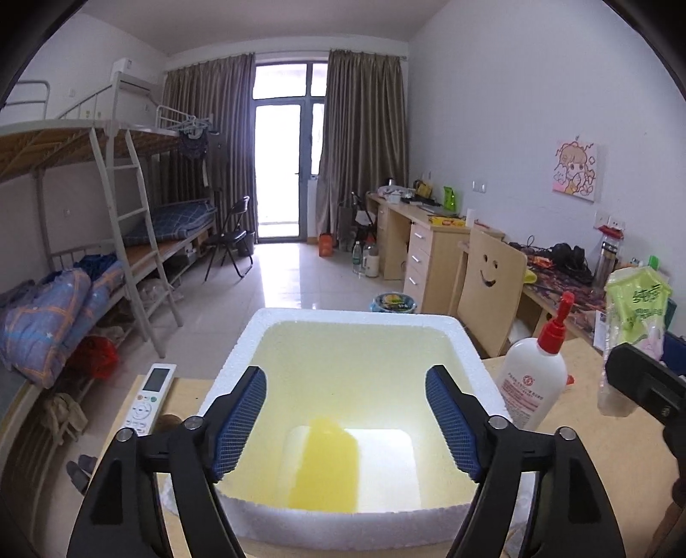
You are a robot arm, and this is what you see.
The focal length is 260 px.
Input: Looking at this photo, is the spot at (338, 483) farther from the camera than the spot at (441, 510)? (yes/no)
Output: Yes
Input: What's the depth of the spot at (520, 427) in this frame? Measure in inches.
Output: Roughly 8.6 inches
Input: Estimate how far from the lens the spot at (184, 178) is. Measure in inches.
Output: Roughly 108.1 inches
Input: Is the spot at (502, 300) more in the foreground than the spot at (440, 307)? (yes/no)
Output: Yes
Input: distance camera the spot at (269, 184)
Measure in inches.
Output: Roughly 124.3 inches
